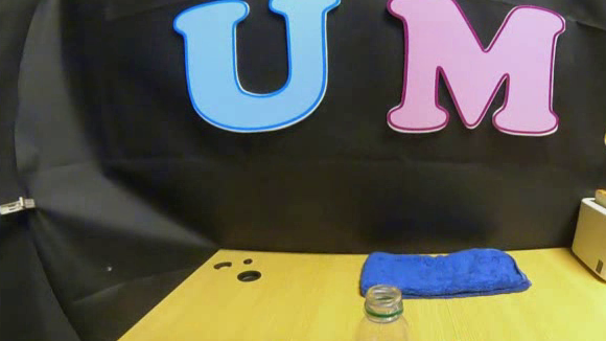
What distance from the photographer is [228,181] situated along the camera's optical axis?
0.714 metres

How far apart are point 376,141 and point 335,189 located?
14.1 cm

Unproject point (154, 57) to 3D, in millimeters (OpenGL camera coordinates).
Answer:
(-336, 283, -646)

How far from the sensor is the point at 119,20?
634mm

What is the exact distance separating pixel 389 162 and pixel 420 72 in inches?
8.24

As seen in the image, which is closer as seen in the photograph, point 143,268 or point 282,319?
point 282,319

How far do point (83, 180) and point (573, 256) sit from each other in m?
1.236

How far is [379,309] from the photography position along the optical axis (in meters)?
0.227

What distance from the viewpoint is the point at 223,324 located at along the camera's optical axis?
1.687ft

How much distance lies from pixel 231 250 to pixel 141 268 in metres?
0.247

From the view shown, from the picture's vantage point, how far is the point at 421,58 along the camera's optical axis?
0.556m

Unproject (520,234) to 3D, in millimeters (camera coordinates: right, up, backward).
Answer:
(506, -165, -648)

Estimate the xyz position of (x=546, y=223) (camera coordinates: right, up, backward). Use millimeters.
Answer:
(569, -132, -624)

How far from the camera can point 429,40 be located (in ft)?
1.776

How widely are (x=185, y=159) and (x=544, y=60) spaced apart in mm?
785

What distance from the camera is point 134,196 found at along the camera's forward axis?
2.499ft

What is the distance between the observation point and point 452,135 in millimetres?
599

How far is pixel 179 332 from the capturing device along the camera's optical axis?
0.489m

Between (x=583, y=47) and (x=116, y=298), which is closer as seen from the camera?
(x=583, y=47)

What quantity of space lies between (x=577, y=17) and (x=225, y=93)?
76.0 cm
